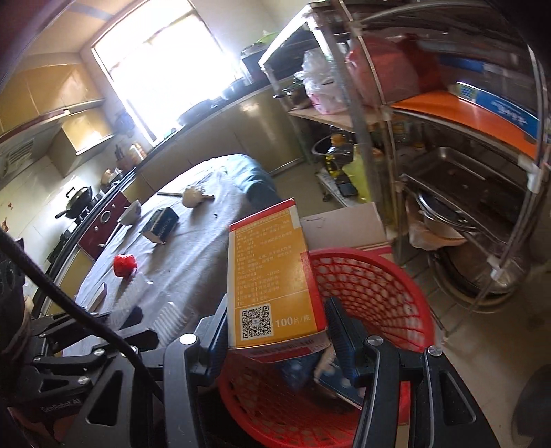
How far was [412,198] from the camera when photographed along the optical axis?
1.582 ft

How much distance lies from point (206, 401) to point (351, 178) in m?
0.676

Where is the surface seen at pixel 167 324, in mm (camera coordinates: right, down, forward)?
(-137, 101, 220)

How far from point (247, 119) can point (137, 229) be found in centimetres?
121.6

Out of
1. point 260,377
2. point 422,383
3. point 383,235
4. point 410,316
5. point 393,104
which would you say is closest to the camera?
point 422,383

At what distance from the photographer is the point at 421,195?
0.369 metres

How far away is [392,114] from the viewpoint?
0.314 m

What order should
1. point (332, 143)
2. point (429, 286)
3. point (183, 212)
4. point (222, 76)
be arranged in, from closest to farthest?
point (183, 212) < point (429, 286) < point (332, 143) < point (222, 76)

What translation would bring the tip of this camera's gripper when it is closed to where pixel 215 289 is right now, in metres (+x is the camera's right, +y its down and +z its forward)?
(-0.078, 0.021, 0.117)

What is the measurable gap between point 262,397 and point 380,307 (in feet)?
0.627

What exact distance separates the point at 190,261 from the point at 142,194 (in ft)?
5.061

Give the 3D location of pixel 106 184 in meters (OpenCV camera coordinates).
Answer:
(-1.693, -0.569, 1.503)

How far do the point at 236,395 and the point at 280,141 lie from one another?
1.660 metres

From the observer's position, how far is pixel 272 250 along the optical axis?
0.362 ft

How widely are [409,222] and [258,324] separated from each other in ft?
1.743

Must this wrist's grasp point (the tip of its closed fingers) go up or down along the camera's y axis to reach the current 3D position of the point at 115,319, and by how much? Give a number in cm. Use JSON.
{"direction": "down", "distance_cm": 2.9}

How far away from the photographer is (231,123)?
139.2 centimetres

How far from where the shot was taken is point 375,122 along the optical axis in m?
0.374

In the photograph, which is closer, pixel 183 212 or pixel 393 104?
pixel 393 104

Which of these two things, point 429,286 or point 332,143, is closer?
point 429,286

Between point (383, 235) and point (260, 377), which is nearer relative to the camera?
point (260, 377)

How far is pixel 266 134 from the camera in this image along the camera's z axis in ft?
4.869

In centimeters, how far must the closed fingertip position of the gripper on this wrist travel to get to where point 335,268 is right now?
16.0

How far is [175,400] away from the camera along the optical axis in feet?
0.148

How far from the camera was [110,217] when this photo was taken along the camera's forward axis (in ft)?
3.267

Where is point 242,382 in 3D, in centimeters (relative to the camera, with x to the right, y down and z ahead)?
(-4.4, 16.7, 21.0)

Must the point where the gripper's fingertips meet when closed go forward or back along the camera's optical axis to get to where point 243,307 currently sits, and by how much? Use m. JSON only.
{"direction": "back", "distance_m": 0.032}
